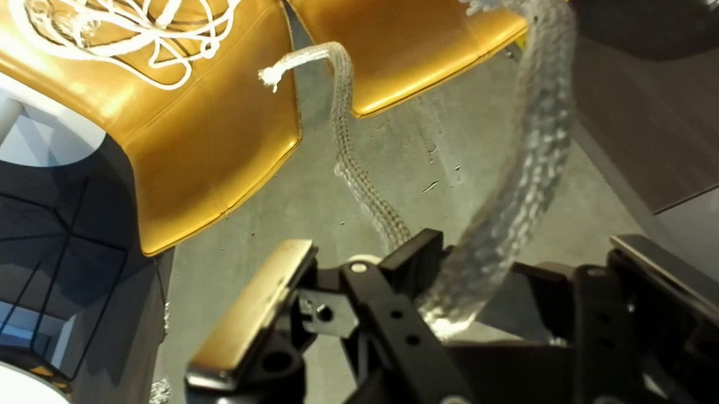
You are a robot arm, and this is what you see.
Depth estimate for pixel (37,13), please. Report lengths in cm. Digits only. 64.6
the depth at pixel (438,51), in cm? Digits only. 50.5
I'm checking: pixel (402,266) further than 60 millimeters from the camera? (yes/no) Yes.
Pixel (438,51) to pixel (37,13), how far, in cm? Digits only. 60.5
